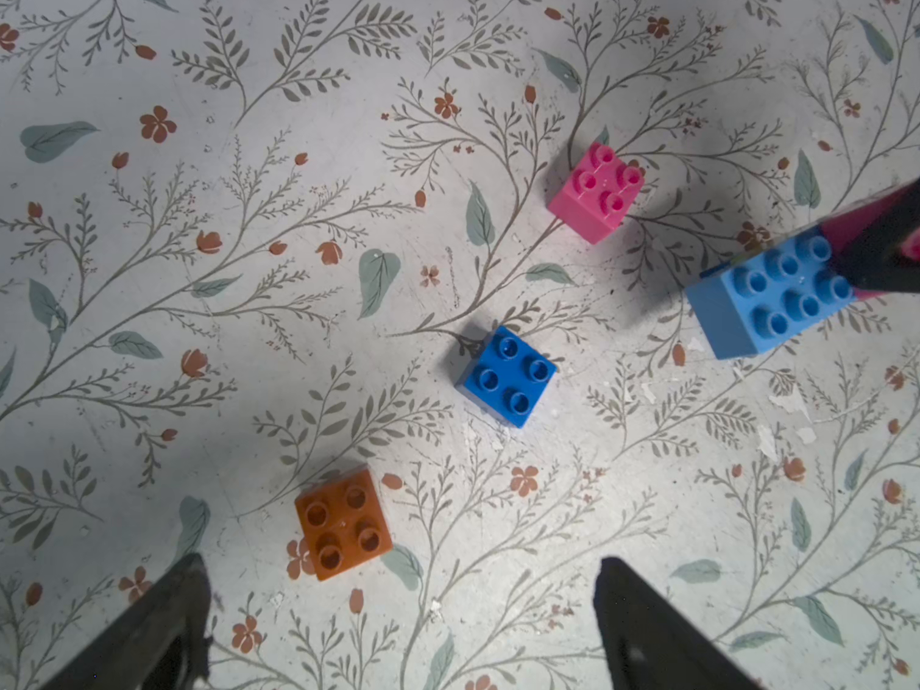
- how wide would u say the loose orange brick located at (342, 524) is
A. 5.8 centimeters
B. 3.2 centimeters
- B
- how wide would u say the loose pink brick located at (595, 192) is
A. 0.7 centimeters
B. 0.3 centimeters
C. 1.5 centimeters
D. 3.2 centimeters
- D
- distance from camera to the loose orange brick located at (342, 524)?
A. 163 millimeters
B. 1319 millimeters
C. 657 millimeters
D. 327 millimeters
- A
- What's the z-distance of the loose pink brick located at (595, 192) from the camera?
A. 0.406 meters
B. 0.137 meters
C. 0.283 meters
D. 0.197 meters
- D
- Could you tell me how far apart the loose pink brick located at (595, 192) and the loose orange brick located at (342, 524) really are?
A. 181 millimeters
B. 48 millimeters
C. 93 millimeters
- A
